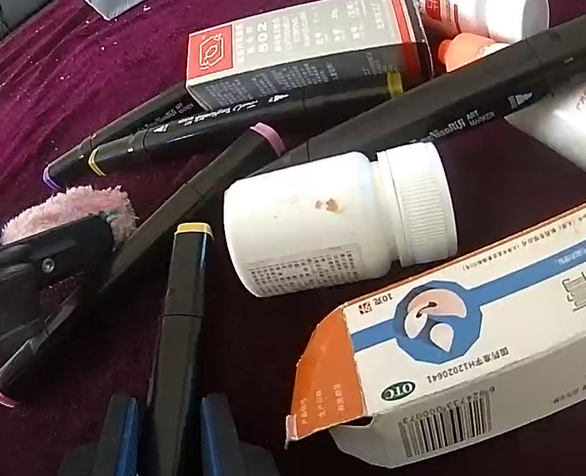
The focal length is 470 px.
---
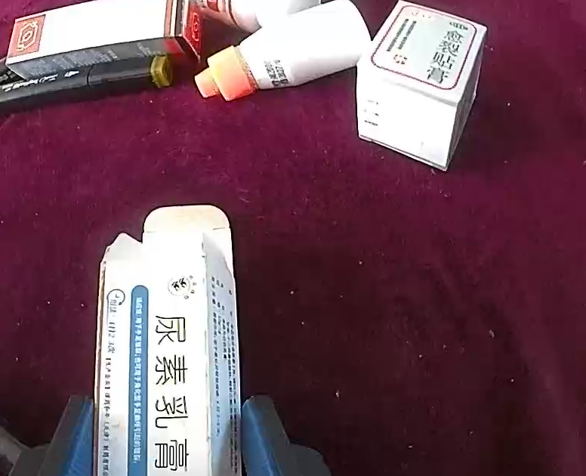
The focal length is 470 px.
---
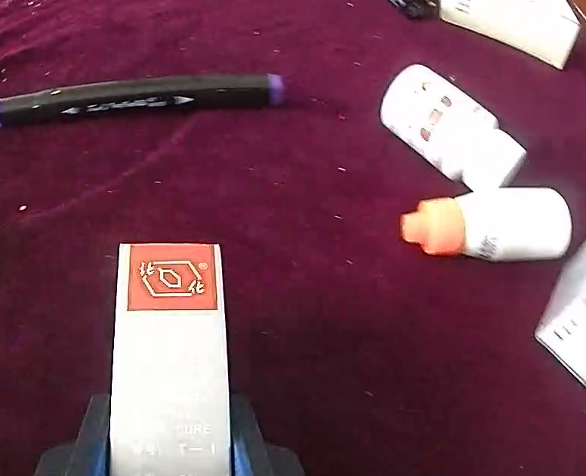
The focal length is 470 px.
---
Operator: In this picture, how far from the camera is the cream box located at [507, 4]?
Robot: 0.274 m
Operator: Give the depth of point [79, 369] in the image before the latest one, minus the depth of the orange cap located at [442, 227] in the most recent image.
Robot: -0.036 m
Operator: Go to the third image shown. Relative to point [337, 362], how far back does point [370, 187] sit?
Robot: 0.047 m
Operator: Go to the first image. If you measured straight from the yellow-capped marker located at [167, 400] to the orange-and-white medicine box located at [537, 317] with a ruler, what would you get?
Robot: 0.090 m
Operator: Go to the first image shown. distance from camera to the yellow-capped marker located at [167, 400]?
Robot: 0.109 m
